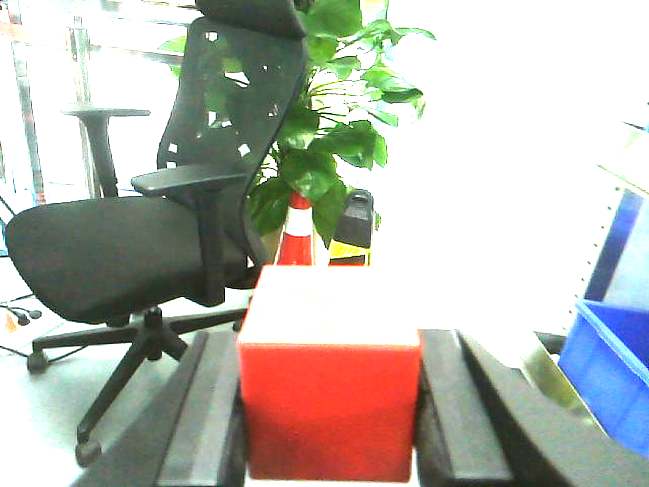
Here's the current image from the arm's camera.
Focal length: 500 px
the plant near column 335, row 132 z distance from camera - 1.529 metres.
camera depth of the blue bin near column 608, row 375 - 0.996 metres.
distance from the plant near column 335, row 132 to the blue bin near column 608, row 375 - 0.946 metres.
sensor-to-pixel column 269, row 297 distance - 0.094 metres.
